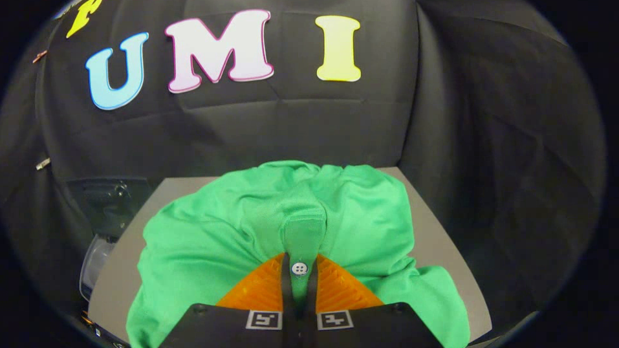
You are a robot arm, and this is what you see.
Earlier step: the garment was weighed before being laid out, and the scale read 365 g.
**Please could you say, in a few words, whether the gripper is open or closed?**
Closed or nearly closed

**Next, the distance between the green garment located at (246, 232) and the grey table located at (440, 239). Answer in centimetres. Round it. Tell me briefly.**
Best guess: 22 centimeters.

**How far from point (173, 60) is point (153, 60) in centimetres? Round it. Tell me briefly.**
Roughly 8 centimeters.

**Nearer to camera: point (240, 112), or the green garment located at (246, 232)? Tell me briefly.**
Should be the green garment located at (246, 232).

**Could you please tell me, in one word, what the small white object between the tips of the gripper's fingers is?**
Button

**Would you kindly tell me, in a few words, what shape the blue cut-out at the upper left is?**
The letter U

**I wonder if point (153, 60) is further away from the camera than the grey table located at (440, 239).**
yep

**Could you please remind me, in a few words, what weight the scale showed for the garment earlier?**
365 g

